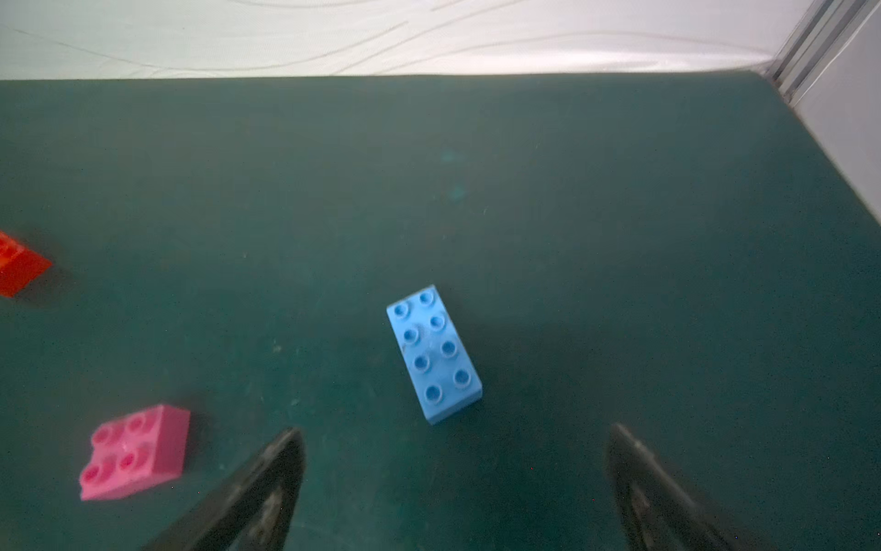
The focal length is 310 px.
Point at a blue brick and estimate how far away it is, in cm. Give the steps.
Location: (442, 372)
Edge pixels: (405, 298), (458, 410)
Apparent size = √((458 - 405)² + (410 - 298)²) = 124 px
Physical size ≈ 6.7 cm
Distance from the camera = focal length × physical size / apparent size = 310 × 6.7 / 124 = 16.8 cm
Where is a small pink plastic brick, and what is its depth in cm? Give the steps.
Location: (139, 444)
Edge pixels: (122, 418), (146, 488)
Apparent size = √((146 - 122)² + (488 - 418)²) = 74 px
Physical size ≈ 3.7 cm
Distance from the camera = focal length × physical size / apparent size = 310 × 3.7 / 74 = 15.5 cm
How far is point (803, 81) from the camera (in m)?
0.299
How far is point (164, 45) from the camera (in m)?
0.396
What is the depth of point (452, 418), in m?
0.173
